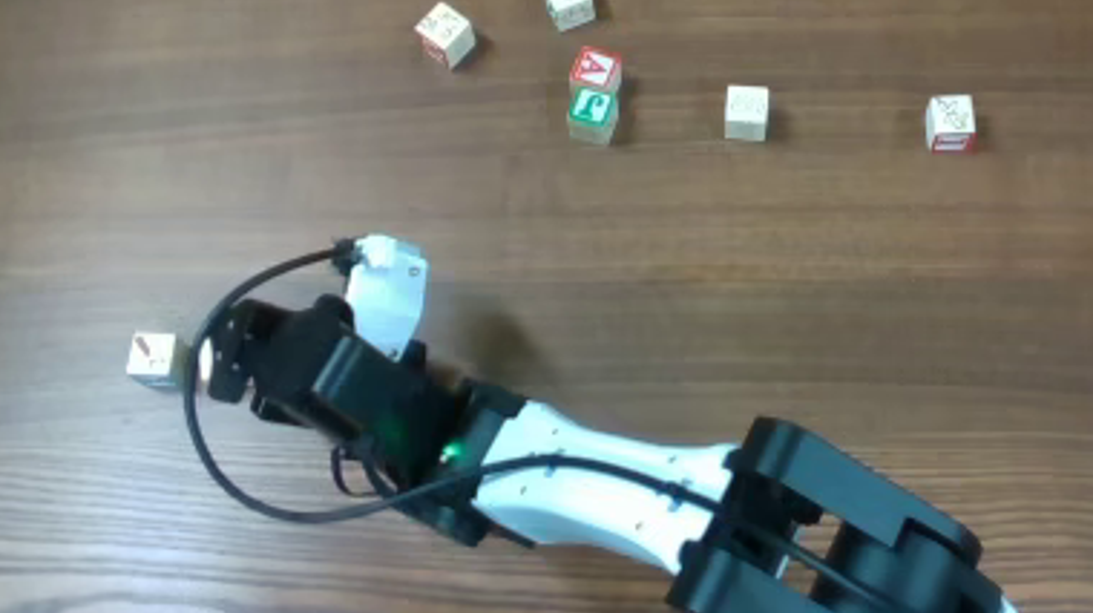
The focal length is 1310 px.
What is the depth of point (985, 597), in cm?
57.5
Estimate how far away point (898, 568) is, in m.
0.559
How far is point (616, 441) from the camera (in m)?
0.628
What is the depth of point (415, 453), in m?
0.731
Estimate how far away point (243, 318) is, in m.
0.800
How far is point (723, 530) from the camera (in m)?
0.556
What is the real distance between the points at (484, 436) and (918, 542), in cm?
24.9
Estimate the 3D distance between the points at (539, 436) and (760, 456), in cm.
15.6
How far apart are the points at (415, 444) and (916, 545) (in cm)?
30.2
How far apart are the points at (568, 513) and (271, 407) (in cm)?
27.1
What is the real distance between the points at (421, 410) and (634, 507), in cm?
18.8
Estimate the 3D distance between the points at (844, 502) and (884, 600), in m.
0.045
